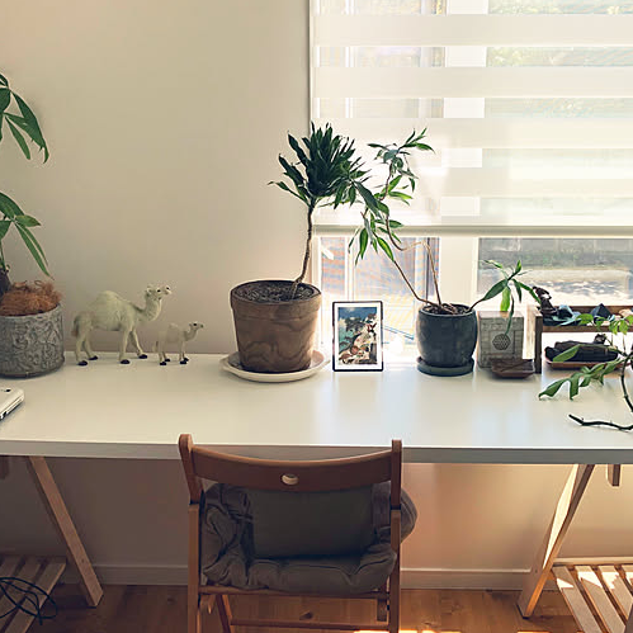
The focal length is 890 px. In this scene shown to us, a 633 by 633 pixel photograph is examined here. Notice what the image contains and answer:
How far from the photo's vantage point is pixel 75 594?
2.28 m

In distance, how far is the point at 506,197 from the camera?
199cm

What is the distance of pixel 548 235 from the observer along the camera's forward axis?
6.64ft

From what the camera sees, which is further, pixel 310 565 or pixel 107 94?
pixel 107 94

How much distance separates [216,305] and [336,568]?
76 cm

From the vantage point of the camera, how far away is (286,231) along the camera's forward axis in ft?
6.71

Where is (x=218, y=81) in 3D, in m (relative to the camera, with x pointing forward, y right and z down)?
(1.97, -0.22, -0.52)

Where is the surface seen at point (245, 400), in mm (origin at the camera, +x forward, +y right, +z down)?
(1783, -142, 168)

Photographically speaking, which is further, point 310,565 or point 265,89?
point 265,89

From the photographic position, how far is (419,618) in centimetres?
217

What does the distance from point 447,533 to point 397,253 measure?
722 millimetres

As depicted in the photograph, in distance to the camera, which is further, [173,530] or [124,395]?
[173,530]

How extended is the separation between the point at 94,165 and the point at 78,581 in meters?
1.03

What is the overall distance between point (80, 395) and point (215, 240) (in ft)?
1.60

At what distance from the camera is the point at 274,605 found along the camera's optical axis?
7.34 feet

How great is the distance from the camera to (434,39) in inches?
75.1

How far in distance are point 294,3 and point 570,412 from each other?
1.03 meters

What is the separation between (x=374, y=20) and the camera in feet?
6.23

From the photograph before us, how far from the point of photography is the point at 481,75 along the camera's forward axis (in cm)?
192

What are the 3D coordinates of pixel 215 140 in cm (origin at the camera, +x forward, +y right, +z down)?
(200, -23, -40)

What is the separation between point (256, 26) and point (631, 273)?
1043 millimetres
